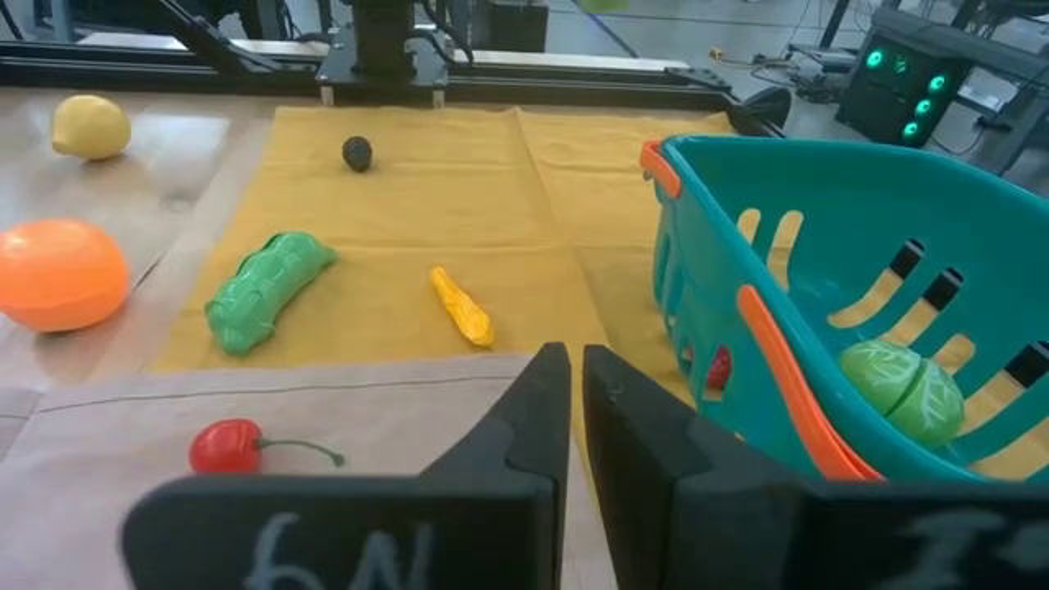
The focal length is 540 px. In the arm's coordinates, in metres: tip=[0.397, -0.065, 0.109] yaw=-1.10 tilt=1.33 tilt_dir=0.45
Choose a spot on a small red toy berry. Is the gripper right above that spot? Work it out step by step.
Small red toy berry: pixel (227, 444)
Spot straight below the gripper: below the picture
Gap right in the picture ~ -0.115 m
Gap up in the picture ~ 0.053 m
Picture right, in the arm's axes = (cos(yaw), sin(yaw)) = (cos(-1.10), sin(-1.10)) = (0.454, -0.891)
Picture up, in the arm's axes = (-sin(yaw), cos(yaw)) = (0.891, 0.454)
Move = gap right * picture right + gap up * picture up = -0.115 * (0.454, -0.891) + 0.053 * (0.891, 0.454) = (-0.005, 0.127) m
Goal = tip + move = (0.397, -0.065) + (-0.005, 0.127) = (0.392, 0.062) m
Length of the move = sqrt((-0.005)**2 + 0.127**2) = 0.127 m
Lined up (within 0.02 m)? 0.127 >= 0.02, so no
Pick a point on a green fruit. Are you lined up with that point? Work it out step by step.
Green fruit: pixel (902, 382)
Spot straight below the gripper: below the picture
Gap right in the picture ~ 0.161 m
Gap up in the picture ~ 0.089 m
Picture right, in the arm's axes = (cos(yaw), sin(yaw)) = (cos(-1.10), sin(-1.10)) = (0.454, -0.891)
Picture up, in the arm's axes = (-sin(yaw), cos(yaw)) = (0.891, 0.454)
Move = gap right * picture right + gap up * picture up = 0.161 * (0.454, -0.891) + 0.089 * (0.891, 0.454) = (0.152, -0.103) m
Goal = tip + move = (0.397, -0.065) + (0.152, -0.103) = (0.549, -0.168) m
Length of the move = sqrt(0.152**2 + (-0.103)**2) = 0.184 m
Lined up (within 0.02 m)? 0.184 >= 0.02, so no
